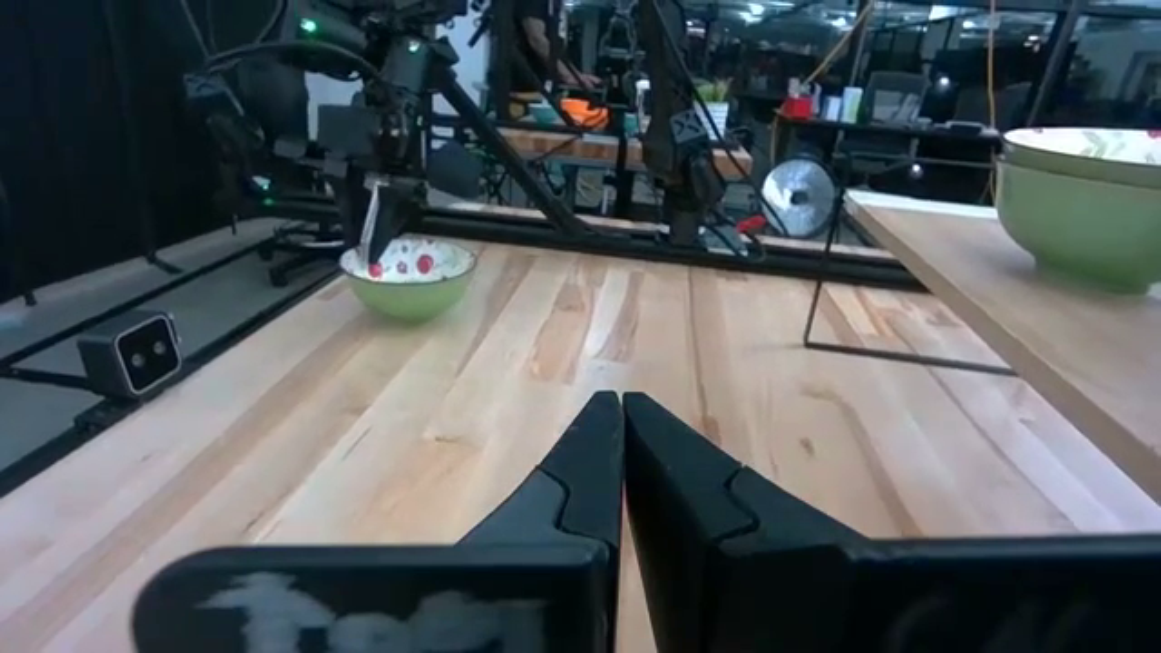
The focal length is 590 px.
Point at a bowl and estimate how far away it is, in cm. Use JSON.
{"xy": [425, 283], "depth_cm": 51.2}
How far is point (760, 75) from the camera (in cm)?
338.0
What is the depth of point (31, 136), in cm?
212.0
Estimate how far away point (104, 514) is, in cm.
30.3
